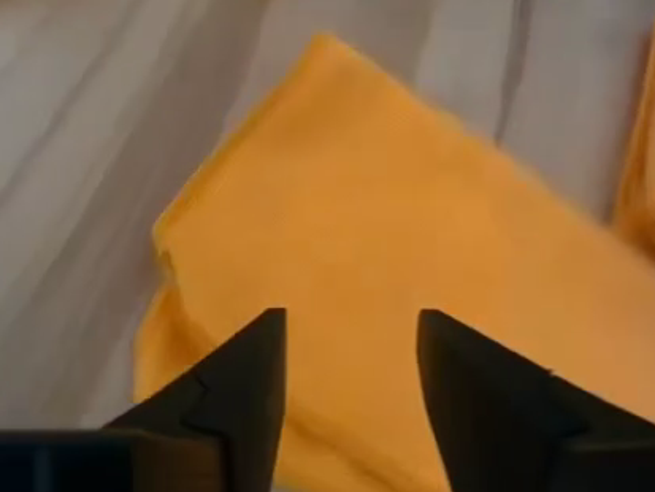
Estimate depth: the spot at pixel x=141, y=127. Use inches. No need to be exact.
7
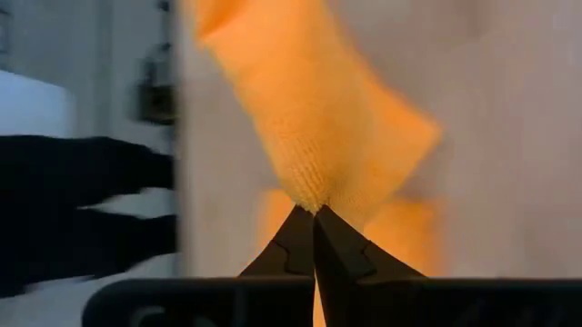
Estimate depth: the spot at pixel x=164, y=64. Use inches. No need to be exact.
16
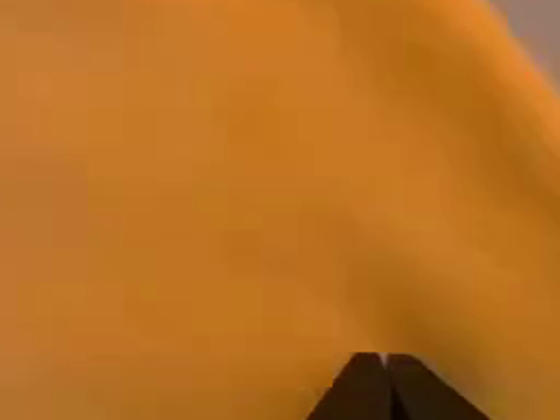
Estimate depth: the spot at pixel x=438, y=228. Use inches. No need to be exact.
5
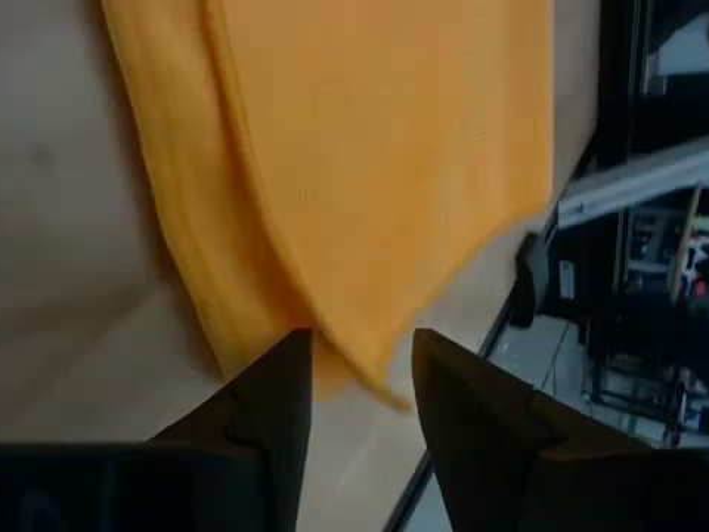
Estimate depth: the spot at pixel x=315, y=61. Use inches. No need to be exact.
4
